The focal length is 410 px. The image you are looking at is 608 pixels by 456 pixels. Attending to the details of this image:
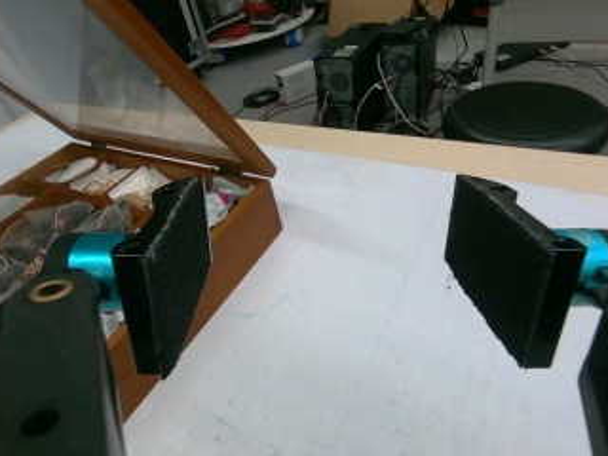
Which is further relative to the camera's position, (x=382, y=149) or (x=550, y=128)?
(x=550, y=128)

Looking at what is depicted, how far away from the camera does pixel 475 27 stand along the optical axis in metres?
2.415

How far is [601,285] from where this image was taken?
78 mm

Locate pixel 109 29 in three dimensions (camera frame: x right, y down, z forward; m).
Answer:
(-0.099, -0.101, 0.207)

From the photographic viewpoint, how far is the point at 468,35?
2.308 meters

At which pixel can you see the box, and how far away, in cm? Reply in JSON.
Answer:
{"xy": [221, 228], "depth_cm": 28.0}

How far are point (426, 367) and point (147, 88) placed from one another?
9.28 inches

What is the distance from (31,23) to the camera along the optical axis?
237 millimetres

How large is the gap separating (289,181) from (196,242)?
0.996 feet

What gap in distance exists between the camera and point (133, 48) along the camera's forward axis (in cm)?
21.1

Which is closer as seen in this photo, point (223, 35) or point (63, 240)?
point (63, 240)

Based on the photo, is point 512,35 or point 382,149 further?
point 512,35

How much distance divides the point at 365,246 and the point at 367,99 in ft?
4.770

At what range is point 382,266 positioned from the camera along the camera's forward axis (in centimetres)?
29.7

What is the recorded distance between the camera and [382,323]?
26.2 cm

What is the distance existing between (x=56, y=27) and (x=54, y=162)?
22.1 cm

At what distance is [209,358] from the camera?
26.5cm

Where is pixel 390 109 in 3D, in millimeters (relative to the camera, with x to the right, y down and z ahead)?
(362, -499, 1740)
